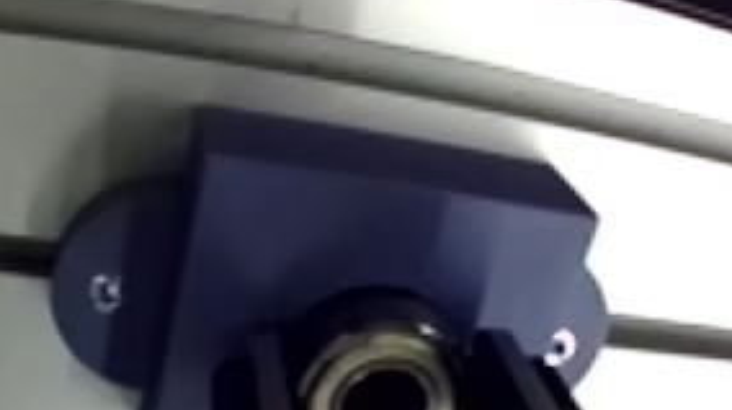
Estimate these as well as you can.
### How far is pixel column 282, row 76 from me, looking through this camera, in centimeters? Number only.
18.5

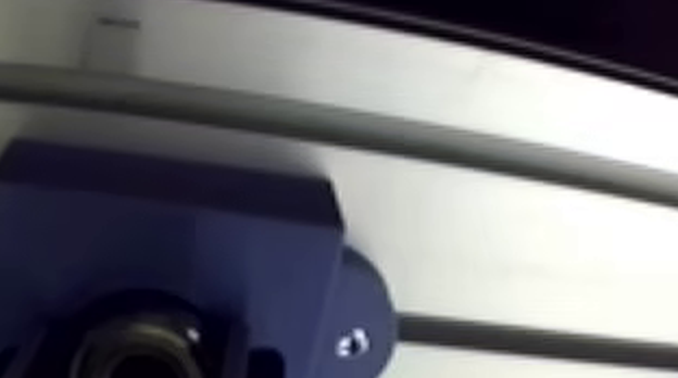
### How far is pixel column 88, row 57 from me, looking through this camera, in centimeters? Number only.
17.4

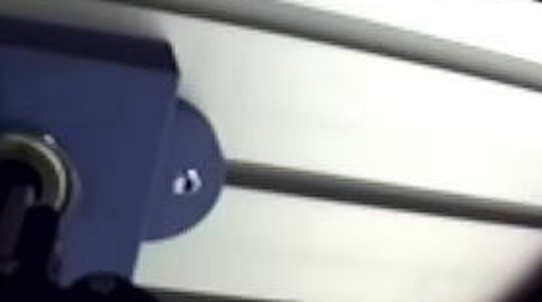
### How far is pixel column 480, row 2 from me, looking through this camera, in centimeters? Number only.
22.1

